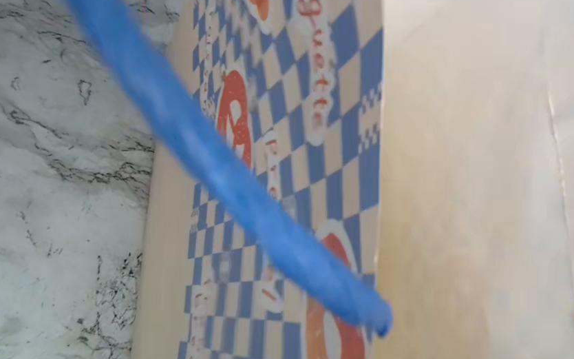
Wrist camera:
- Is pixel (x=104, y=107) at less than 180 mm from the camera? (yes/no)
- No.
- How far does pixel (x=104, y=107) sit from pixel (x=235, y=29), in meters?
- 0.215 m.
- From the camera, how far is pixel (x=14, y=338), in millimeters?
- 294 mm.
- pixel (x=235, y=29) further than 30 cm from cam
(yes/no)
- No.
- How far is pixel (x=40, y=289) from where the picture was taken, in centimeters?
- 30.2 cm.
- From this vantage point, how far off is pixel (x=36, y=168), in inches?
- 12.2 in.
